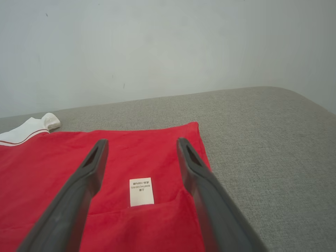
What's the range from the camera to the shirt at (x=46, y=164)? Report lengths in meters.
0.240

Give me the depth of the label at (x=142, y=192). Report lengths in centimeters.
19.3

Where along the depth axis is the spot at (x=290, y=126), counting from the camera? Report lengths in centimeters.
29.3

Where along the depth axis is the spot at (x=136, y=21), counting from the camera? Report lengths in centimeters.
48.1

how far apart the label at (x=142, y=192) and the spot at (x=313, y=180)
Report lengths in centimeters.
19.3

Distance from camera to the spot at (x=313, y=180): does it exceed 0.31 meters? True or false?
False

